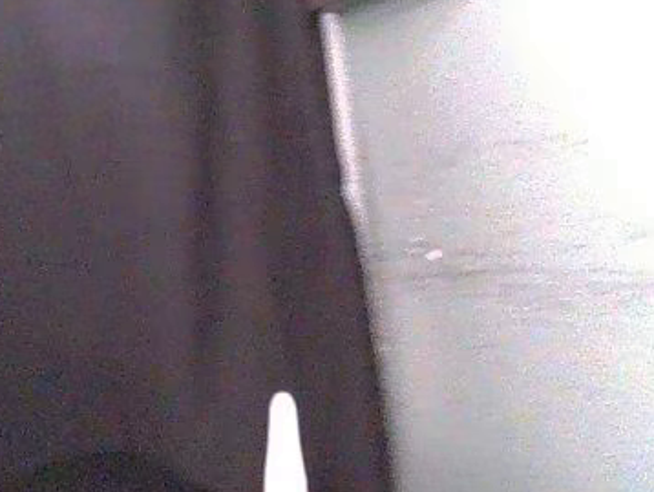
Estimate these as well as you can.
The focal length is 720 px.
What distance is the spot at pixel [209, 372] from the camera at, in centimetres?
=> 82.9
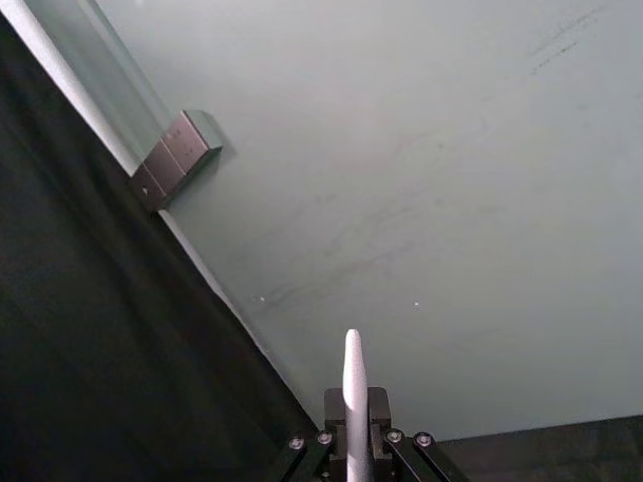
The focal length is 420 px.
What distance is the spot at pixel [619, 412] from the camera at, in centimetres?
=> 61.9
